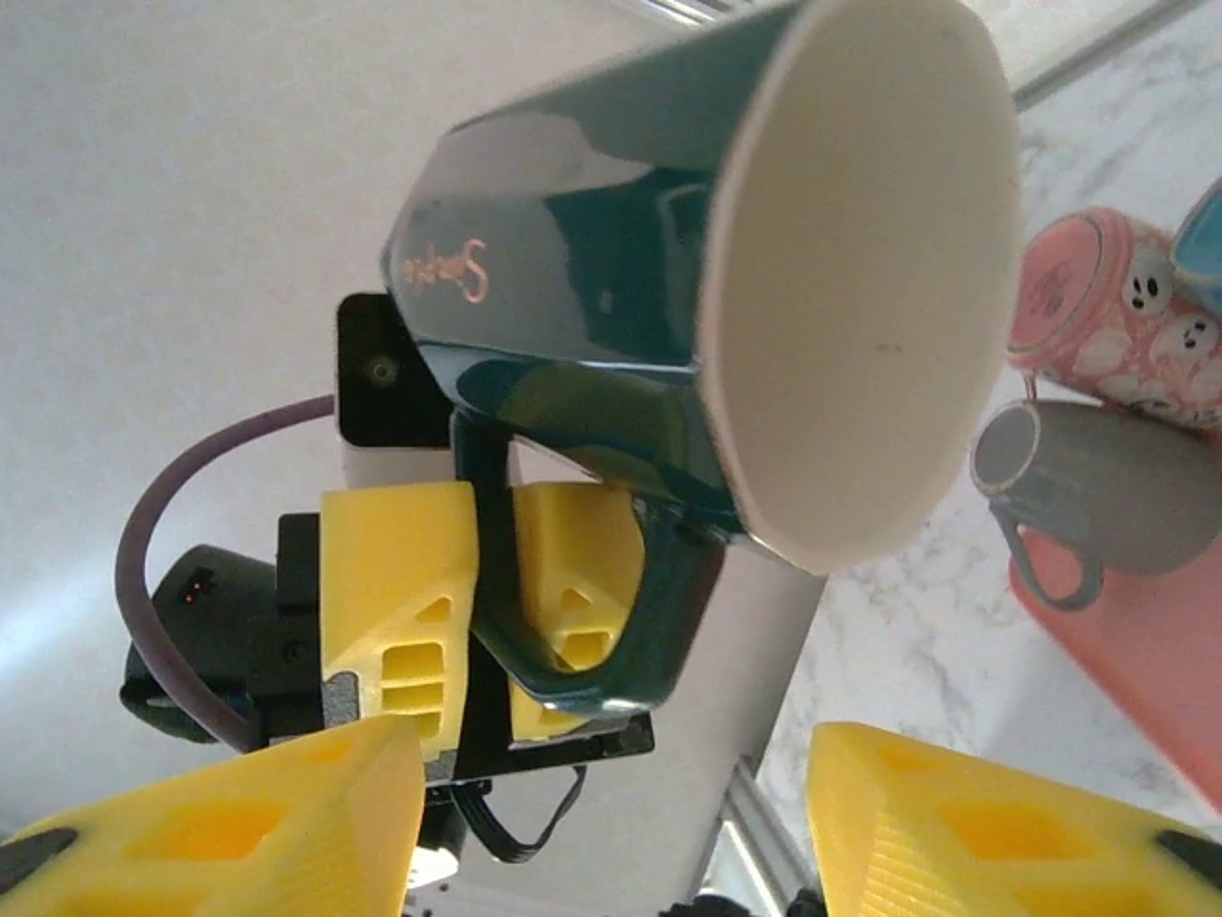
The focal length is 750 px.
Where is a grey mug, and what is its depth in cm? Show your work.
Location: (1089, 488)
Edge pixels: (1005, 530), (1194, 435)
Size in pixels = √((1194 - 1005)² + (530 - 435)²) = 212 px
Actual size ≈ 10.4 cm
Distance from the camera = focal length × actual size / size in pixels = 750 × 10.4 / 212 = 36.8 cm
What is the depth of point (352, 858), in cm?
7.1
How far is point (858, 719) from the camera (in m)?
0.631
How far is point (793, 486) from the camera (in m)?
0.100
